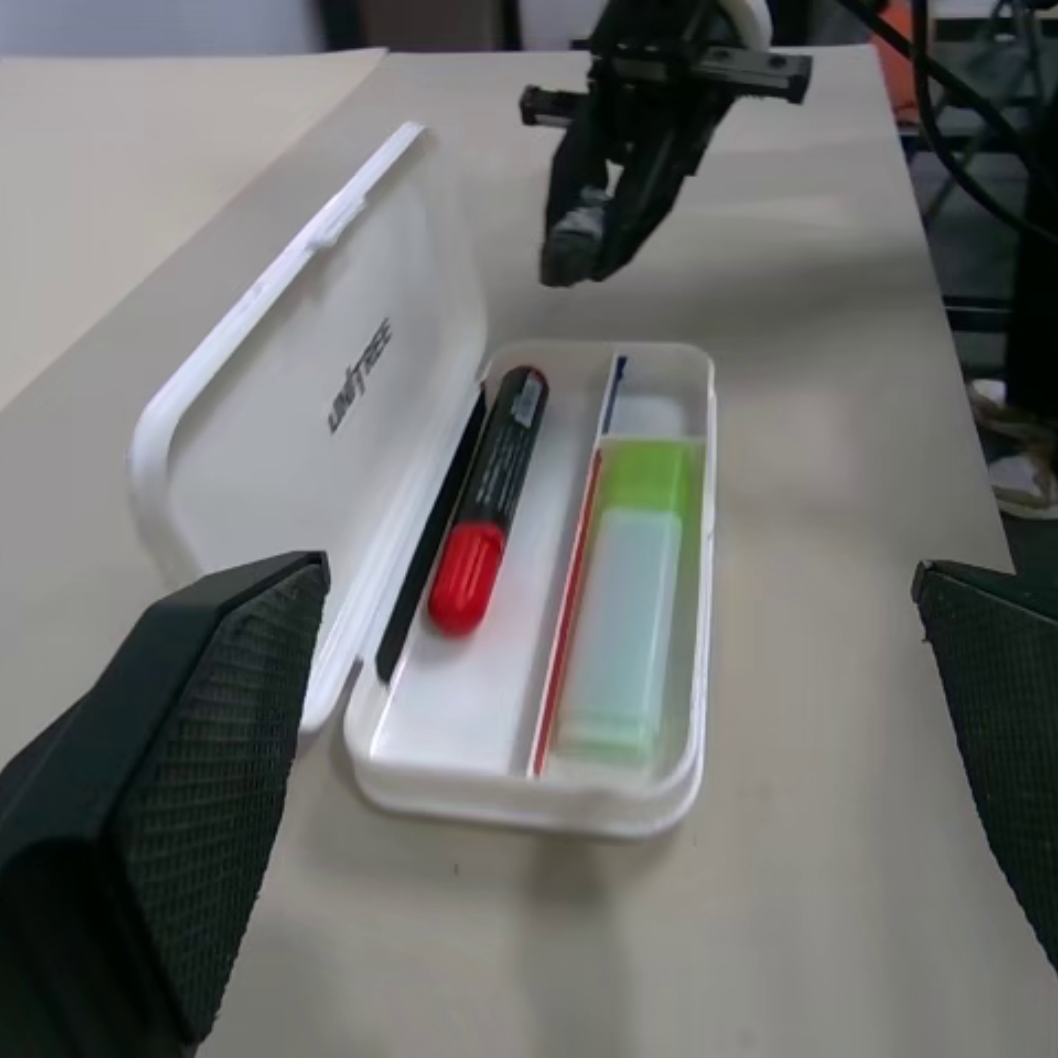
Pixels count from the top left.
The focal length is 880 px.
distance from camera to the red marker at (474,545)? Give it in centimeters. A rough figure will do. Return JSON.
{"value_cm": 26}

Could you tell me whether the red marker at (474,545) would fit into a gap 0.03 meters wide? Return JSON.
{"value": true}

